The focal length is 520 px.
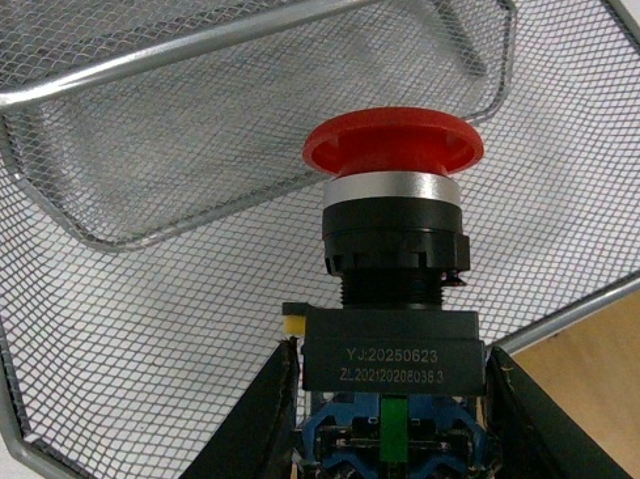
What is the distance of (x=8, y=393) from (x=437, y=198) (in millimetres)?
112

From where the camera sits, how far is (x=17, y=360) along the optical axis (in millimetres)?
141

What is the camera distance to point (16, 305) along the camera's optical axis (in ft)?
0.500

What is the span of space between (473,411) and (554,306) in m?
0.086

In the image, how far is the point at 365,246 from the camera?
0.090 meters

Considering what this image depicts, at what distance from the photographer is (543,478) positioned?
0.071 meters

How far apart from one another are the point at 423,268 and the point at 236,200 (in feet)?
0.388

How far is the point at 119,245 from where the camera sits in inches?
7.69

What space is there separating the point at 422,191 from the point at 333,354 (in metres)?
0.032

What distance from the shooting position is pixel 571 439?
0.242 feet

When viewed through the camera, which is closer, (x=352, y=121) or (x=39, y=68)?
(x=352, y=121)

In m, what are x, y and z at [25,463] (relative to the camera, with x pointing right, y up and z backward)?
(-0.069, -0.053, -0.125)

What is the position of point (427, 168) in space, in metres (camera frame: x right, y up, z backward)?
(0.019, 0.013, -0.092)

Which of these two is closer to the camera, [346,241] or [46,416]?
[346,241]

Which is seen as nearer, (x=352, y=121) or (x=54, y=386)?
(x=352, y=121)

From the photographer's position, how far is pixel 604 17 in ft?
0.608

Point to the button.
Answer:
(391, 251)

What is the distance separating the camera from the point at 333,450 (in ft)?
0.285
